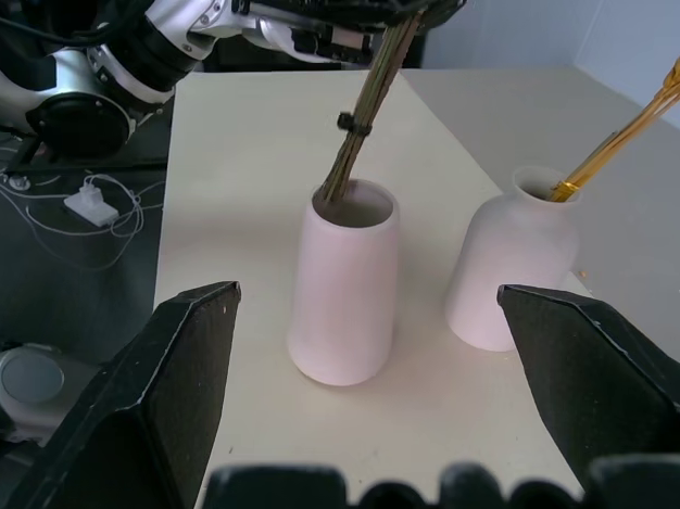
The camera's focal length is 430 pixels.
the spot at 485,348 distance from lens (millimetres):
339
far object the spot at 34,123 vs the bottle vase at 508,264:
spot at 34,123
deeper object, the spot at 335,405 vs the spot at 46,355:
spot at 46,355
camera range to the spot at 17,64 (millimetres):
298
